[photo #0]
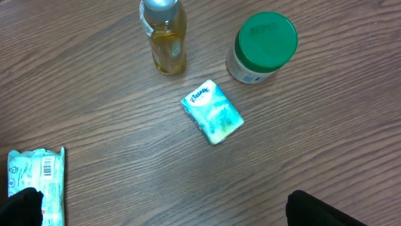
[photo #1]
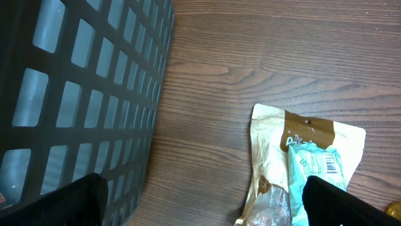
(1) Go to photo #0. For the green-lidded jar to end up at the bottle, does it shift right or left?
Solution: left
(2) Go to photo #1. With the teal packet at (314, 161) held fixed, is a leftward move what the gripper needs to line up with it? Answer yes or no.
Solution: No
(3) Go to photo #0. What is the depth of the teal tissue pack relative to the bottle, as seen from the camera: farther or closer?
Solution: farther
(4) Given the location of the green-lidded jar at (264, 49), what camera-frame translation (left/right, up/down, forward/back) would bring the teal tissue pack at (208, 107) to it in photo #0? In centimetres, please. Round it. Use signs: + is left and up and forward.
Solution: (-5, +6, -5)
